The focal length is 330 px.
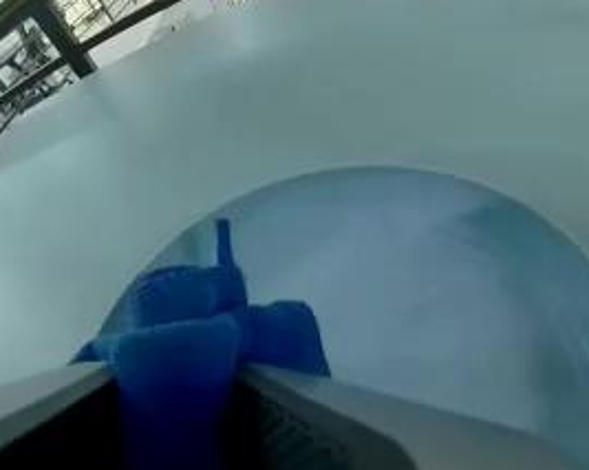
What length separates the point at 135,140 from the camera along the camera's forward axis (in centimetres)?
33.5

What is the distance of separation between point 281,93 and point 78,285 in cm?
26.1

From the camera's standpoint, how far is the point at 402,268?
18.4 centimetres

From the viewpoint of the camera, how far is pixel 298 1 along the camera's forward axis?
0.45m

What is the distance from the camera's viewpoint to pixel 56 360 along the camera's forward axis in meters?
0.19

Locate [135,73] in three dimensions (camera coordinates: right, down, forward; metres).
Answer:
(-0.254, -0.275, 0.466)

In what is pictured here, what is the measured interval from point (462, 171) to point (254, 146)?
0.16 m

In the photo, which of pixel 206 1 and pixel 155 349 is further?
pixel 206 1

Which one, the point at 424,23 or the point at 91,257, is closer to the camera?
the point at 91,257

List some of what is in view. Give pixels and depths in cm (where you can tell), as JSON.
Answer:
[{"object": "worktop", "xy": [523, 65]}, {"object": "plate", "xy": [506, 310]}, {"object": "blue cloth", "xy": [186, 351], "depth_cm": 8.7}]

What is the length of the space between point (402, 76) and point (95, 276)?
0.31 metres

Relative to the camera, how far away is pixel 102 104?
43.2 centimetres

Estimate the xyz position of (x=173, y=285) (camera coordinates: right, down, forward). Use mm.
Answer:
(-38, 17, 101)

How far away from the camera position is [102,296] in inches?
8.57

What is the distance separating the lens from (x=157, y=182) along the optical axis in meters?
0.28

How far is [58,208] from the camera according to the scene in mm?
298

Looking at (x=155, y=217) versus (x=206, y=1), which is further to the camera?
(x=206, y=1)

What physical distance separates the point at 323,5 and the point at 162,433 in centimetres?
50.7
